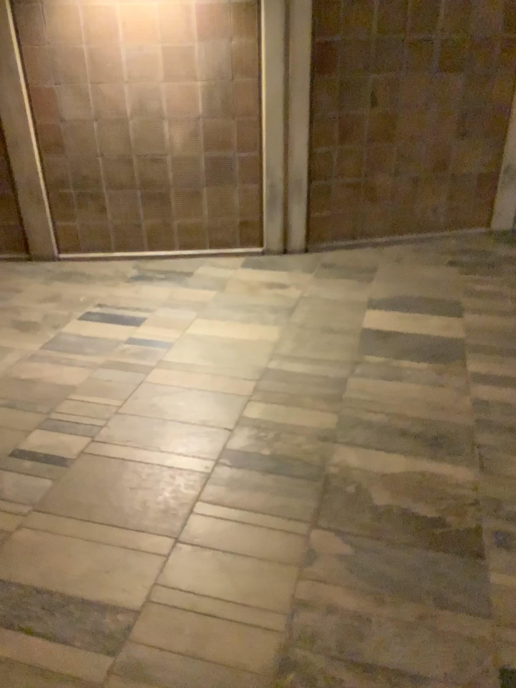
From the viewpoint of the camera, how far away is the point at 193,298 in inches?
155

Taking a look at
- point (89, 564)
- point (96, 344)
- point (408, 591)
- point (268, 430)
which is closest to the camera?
point (408, 591)

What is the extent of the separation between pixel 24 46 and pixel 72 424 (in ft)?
9.34

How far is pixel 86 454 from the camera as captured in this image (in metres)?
2.46

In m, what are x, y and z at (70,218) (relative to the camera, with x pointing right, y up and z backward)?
(-1.50, 0.96, -4.52)

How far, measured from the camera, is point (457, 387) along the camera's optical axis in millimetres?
2855

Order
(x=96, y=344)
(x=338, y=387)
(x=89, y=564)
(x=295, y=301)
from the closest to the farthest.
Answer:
(x=89, y=564) < (x=338, y=387) < (x=96, y=344) < (x=295, y=301)

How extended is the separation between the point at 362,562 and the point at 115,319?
2341 mm

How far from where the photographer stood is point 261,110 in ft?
13.8

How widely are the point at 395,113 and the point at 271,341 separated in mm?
2289

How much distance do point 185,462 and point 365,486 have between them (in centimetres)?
76

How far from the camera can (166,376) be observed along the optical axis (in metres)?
3.02

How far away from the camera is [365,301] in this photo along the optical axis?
386 centimetres

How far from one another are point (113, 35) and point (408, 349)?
2.96 metres

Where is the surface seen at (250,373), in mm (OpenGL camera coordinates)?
(-38, -200, -3031)

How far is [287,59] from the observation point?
407cm

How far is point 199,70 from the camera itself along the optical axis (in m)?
4.06

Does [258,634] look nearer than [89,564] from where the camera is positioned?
Yes

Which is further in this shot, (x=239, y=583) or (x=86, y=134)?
(x=86, y=134)

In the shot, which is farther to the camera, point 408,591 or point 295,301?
point 295,301

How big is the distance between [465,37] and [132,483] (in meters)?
4.06

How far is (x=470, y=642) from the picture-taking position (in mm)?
1651

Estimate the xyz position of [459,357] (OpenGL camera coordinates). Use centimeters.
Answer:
(112, -12, -312)
